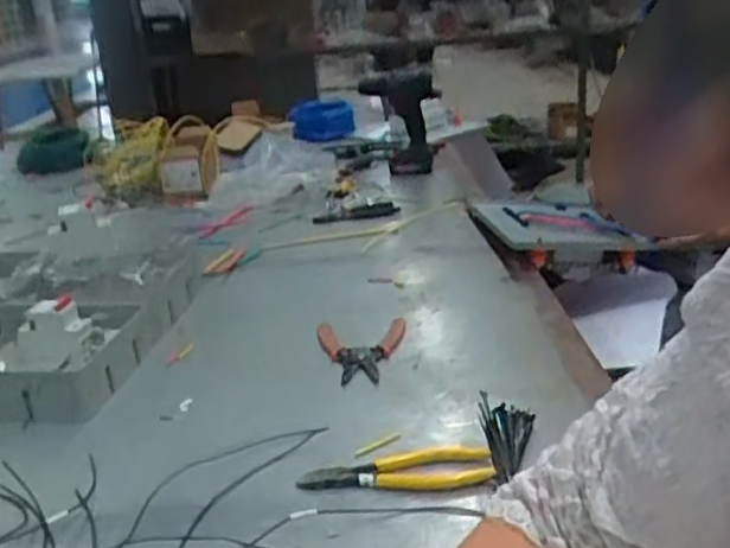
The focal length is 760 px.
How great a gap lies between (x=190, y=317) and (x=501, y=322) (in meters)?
0.436

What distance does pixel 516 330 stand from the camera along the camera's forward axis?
96.5 centimetres

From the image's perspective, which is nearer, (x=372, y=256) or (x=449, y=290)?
(x=449, y=290)

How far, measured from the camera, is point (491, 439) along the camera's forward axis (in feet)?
2.303

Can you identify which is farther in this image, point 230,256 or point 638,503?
point 230,256

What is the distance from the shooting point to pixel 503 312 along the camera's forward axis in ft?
3.357

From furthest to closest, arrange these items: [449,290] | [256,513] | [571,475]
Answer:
[449,290] > [256,513] > [571,475]

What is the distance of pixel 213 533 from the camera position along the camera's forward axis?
0.615 meters

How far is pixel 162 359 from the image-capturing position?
0.951 metres

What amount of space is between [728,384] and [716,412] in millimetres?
12

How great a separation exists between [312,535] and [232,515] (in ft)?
0.257

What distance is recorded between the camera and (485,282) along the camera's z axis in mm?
1147

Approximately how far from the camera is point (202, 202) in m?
1.818

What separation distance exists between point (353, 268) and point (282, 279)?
0.117 meters

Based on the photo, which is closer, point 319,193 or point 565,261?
point 565,261

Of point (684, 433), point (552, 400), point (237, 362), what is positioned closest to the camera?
point (684, 433)

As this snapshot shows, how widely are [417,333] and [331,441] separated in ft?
0.853

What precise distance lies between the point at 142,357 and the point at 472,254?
1.943 feet

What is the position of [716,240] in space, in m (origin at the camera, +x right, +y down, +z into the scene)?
(0.537, -0.052, 1.167)

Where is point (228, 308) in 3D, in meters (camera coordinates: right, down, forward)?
(-0.201, 0.051, 1.121)

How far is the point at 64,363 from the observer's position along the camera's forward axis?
964 millimetres

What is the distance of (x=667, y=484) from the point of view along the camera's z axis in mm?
288

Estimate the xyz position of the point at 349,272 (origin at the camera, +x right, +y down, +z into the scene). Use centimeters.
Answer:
(-2.6, -0.3, 124.3)
